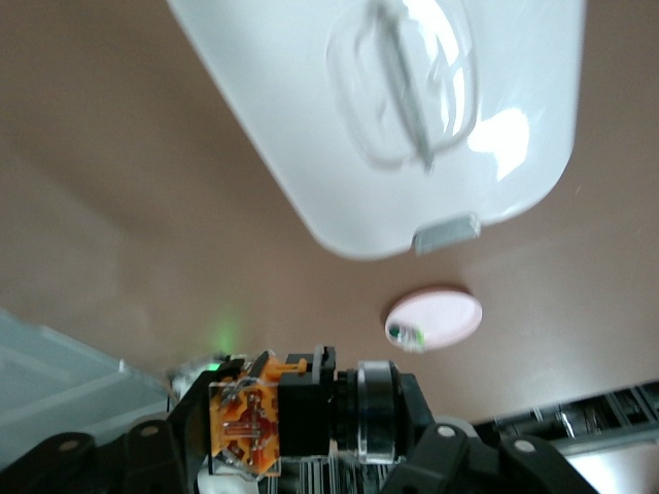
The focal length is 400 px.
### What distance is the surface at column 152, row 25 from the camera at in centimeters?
37.7 centimetres

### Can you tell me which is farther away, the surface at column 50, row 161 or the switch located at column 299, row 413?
the surface at column 50, row 161

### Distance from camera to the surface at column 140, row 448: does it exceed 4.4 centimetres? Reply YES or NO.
YES

